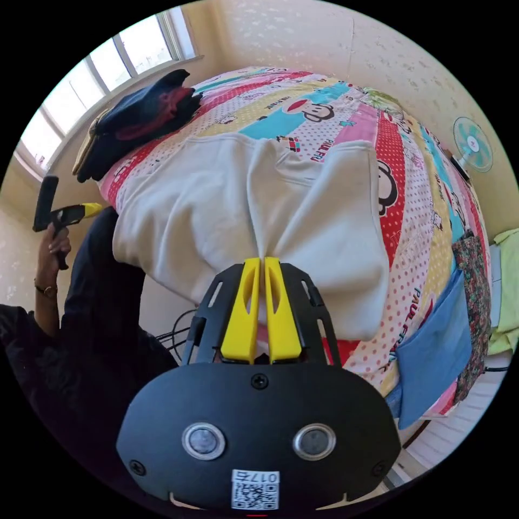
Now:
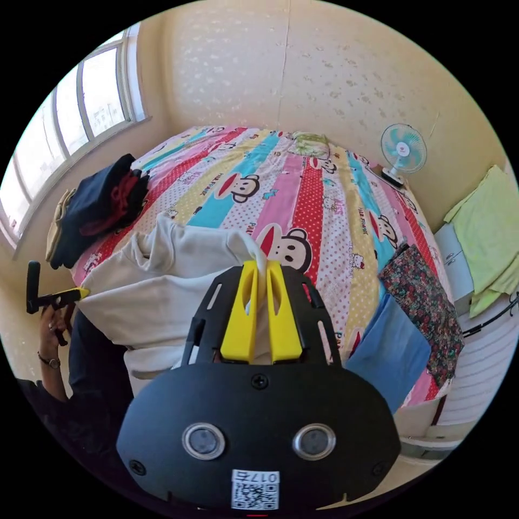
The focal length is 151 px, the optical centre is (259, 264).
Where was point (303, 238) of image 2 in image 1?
[388, 172]
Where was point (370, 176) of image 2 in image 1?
[441, 154]
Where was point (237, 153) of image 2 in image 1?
[305, 86]
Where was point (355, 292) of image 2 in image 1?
[434, 251]
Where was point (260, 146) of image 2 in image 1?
[329, 88]
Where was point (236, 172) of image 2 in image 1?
[306, 98]
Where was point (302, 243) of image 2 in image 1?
[387, 176]
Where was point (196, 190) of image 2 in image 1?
[260, 104]
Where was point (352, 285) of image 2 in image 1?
[432, 242]
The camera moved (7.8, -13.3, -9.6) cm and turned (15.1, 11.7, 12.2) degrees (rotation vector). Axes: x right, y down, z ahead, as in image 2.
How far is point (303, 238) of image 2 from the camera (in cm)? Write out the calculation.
Same point in image 1: (388, 172)
Lens distortion: too large to triangulate
Depth ≈ 49.3 cm
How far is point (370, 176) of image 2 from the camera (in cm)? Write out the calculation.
Same point in image 1: (441, 154)
Lens distortion: too large to triangulate
Depth ≈ 81.2 cm
